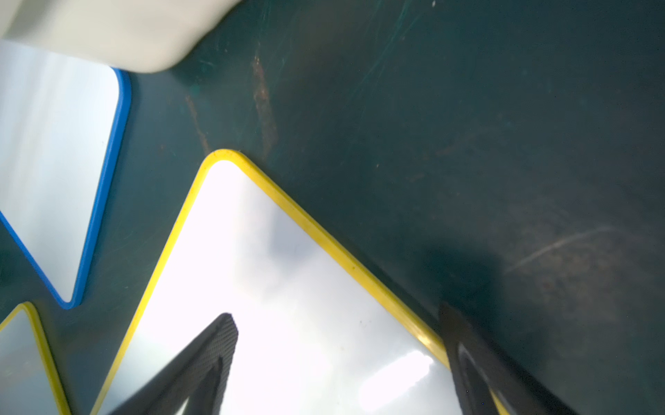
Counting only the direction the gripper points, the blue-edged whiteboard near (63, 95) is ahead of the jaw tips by 6 inches.
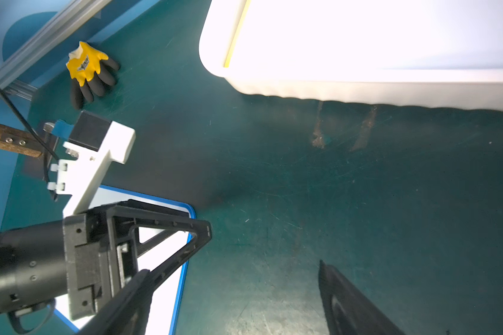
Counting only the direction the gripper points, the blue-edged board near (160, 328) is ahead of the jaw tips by 3 inches.
